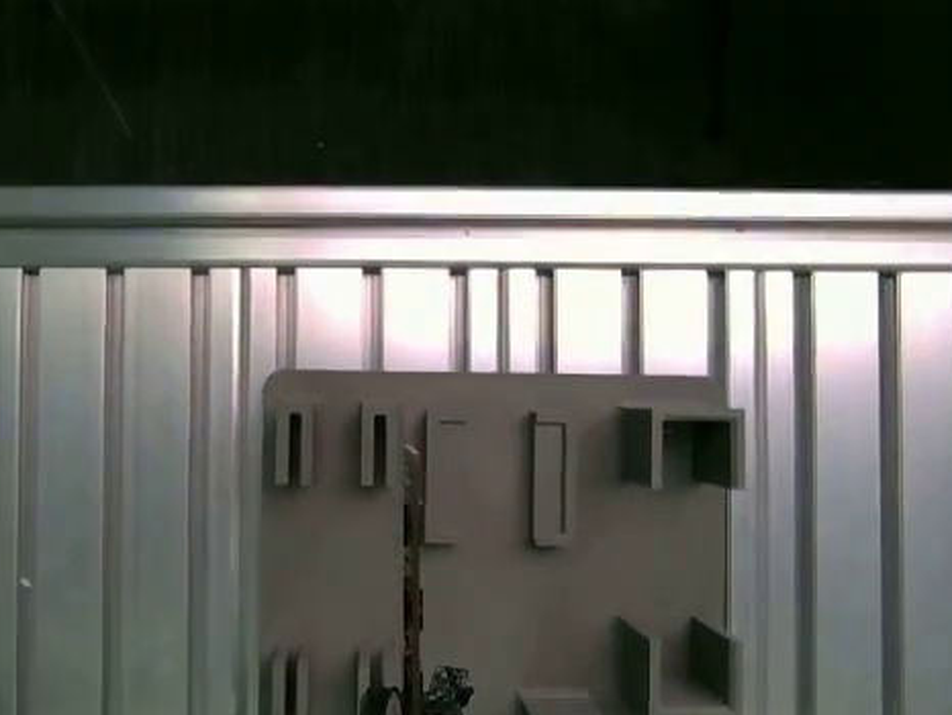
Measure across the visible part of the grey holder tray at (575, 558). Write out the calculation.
Real size ≈ 20.8 cm
Edge pixels: (263, 583), (727, 591)
Size in the image = √((727 - 263)² + (591 - 583)²) = 464 px
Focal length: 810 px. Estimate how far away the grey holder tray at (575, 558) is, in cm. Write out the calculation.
Depth = focal length × real size / size in the image = 810 × 20.8 / 464 = 36.3 cm
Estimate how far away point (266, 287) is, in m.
0.373
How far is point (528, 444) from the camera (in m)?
0.362
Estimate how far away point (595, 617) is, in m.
0.361
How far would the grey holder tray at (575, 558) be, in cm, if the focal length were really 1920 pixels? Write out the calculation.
Depth = focal length × real size / size in the image = 1920 × 20.8 / 464 = 86.1 cm
